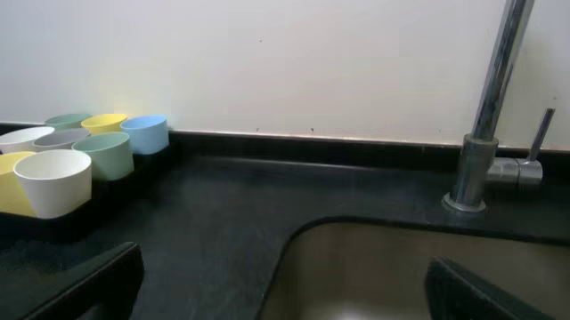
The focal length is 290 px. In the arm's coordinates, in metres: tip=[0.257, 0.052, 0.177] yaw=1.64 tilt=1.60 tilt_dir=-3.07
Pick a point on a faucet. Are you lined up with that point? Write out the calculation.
Faucet: at (461, 200)
Where the gripper would land, going straight down: below the image
Gap right in the image: about 0.209 m
Gap up in the image: about 0.233 m
Image right, in the arm's axes = (cos(yaw), sin(yaw)) = (cos(1.64), sin(1.64)) = (-0.069, 0.998)
Image up, in the arm's axes = (-sin(yaw), cos(yaw)) = (-0.998, -0.069)
Move = gap right * image right + gap up * image up = 0.209 * (-0.069, 0.998) + 0.233 * (-0.998, -0.069) = (-0.247, 0.193) m
Target = tip + move = (0.257, 0.052) + (-0.247, 0.193) = (0.010, 0.245) m
Distance to move = sqrt((-0.247)^2 + 0.193^2) = 0.313 m
Lined up (within 0.02 m)? 0.313 >= 0.02, so no
